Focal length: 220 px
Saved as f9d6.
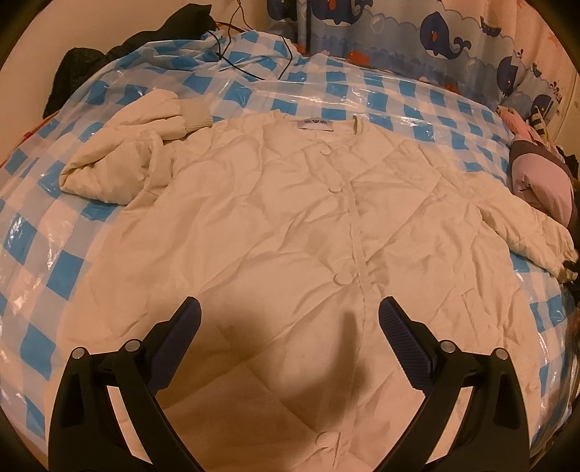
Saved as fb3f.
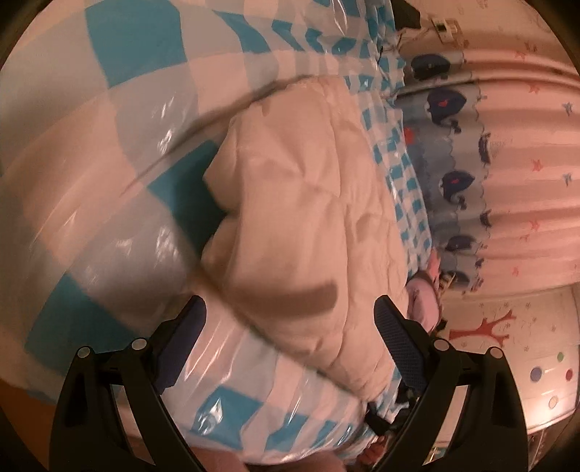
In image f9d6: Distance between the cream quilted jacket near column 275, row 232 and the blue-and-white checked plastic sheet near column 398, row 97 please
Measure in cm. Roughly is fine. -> 53 cm
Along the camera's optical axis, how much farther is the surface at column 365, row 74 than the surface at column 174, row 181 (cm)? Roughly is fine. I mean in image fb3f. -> 32 cm
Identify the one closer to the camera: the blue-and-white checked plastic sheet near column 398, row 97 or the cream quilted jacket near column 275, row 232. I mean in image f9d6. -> the cream quilted jacket
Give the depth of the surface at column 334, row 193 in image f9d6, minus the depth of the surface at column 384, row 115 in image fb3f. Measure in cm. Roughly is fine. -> -34 cm
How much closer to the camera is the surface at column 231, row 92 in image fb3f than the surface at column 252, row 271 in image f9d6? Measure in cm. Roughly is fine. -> 8 cm
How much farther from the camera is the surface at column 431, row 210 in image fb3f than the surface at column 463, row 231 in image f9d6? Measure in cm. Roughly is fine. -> 89 cm
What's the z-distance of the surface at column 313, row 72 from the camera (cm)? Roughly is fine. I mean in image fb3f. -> 22 cm
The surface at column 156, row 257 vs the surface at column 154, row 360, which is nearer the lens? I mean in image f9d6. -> the surface at column 154, row 360
